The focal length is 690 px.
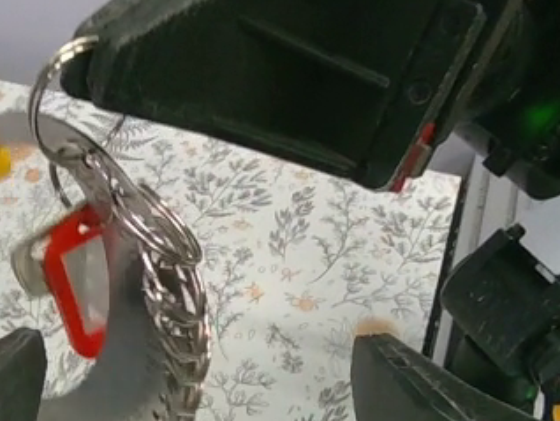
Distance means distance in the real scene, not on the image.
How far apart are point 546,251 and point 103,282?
37.2cm

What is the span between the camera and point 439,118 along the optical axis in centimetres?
18.2

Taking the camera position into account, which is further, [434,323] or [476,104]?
[434,323]

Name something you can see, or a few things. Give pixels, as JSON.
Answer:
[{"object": "thin grey metal keyring", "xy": [147, 233]}]

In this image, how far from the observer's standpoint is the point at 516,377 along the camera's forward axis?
0.484m

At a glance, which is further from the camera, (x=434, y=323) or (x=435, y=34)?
(x=434, y=323)

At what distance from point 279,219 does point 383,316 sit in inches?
5.94

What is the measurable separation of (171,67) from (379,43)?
6.1 cm

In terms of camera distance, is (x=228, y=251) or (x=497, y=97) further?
(x=228, y=251)

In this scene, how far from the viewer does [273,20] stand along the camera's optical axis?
14.5cm

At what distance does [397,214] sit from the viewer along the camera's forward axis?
0.705 m

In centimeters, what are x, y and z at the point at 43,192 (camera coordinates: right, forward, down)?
(-25.1, 70.7, -1.9)

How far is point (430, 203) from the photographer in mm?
719

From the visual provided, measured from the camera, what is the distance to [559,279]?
0.440m

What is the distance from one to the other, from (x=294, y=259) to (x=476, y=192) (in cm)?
21.2

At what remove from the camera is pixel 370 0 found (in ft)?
0.544

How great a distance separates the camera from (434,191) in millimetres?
733

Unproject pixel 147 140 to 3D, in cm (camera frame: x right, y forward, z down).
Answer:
(-15.3, 78.1, -8.0)
